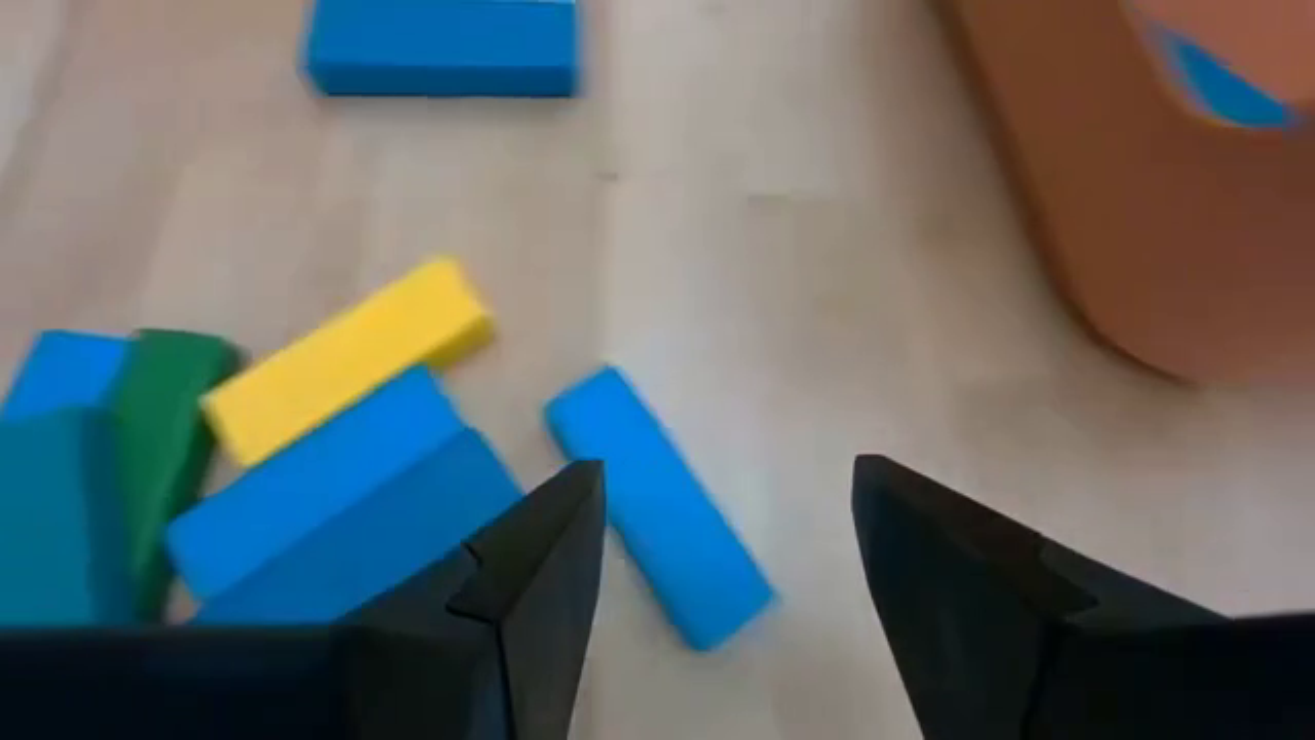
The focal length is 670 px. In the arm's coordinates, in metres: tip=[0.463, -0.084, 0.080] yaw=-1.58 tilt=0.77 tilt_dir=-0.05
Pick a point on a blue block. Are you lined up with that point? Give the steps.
Blue block: pixel (658, 506)
Spot straight below the gripper: (694, 549)
Error right in the image ~ -0.009 m
Error up in the image ~ 0.010 m
Image right, in the arm's axes = (cos(yaw), sin(yaw)) = (cos(-1.58), sin(-1.58)) = (-0.009, -1.000)
Image up, in the arm's axes = (-sin(yaw), cos(yaw)) = (1.000, -0.009)
Move = error right * image right + error up * image up = -0.009 * (-0.009, -1.000) + 0.010 * (1.000, -0.009) = (0.010, 0.009) m
Target = tip + move = (0.463, -0.084) + (0.010, 0.009) = (0.473, -0.075) m
Length of the move = sqrt(0.010**2 + 0.009**2) = 0.013 m
Lined up (within 0.02 m)? 0.013 < 0.02, so yes
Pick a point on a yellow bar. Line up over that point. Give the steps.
Yellow bar: pixel (348, 354)
Spot straight below the gripper: (694, 549)
Error right in the image ~ -0.094 m
Error up in the image ~ 0.050 m
Image right, in the arm's axes = (cos(yaw), sin(yaw)) = (cos(-1.58), sin(-1.58)) = (-0.009, -1.000)
Image up, in the arm's axes = (-sin(yaw), cos(yaw)) = (1.000, -0.009)
Move = error right * image right + error up * image up = -0.094 * (-0.009, -1.000) + 0.050 * (1.000, -0.009) = (0.051, 0.094) m
Target = tip + move = (0.463, -0.084) + (0.051, 0.094) = (0.514, 0.010) m
Length of the move = sqrt(0.051**2 + 0.094**2) = 0.107 m
Lined up before moving (within 0.02 m)? 0.107 >= 0.02, so no
